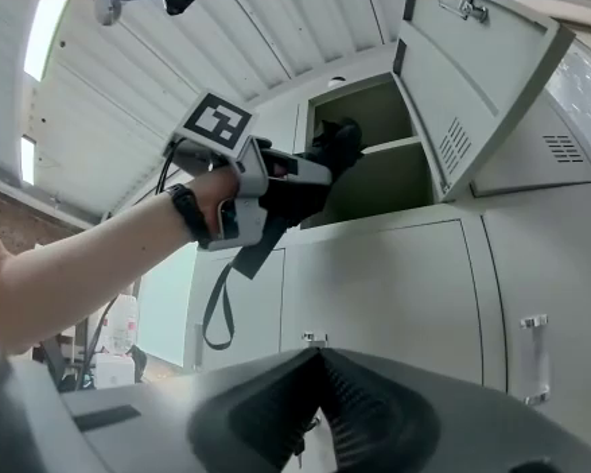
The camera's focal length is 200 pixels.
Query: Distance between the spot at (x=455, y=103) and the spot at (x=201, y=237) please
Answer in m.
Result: 0.367 meters
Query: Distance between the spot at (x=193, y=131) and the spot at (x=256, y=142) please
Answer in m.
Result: 0.061 meters
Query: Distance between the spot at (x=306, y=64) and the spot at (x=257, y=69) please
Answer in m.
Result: 0.356 meters
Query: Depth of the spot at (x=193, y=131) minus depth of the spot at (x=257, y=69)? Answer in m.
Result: -1.103 meters
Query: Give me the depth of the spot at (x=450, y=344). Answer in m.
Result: 0.184 meters
